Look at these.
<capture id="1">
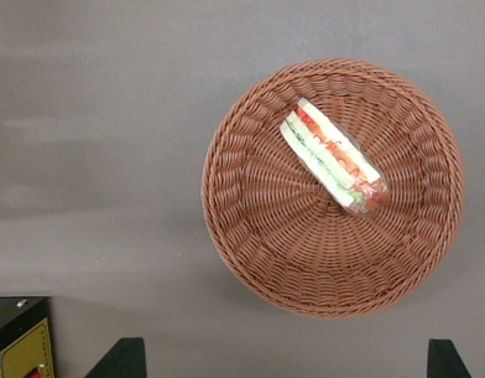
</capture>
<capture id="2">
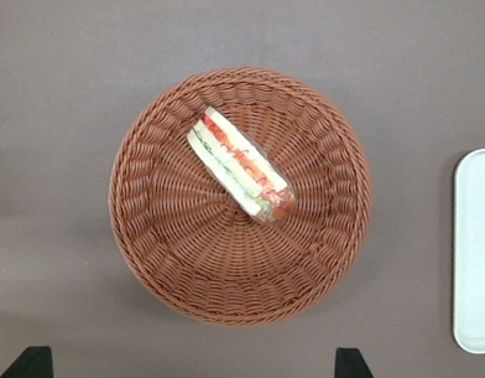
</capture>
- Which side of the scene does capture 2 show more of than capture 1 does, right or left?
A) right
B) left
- A
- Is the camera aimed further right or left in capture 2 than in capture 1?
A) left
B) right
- B
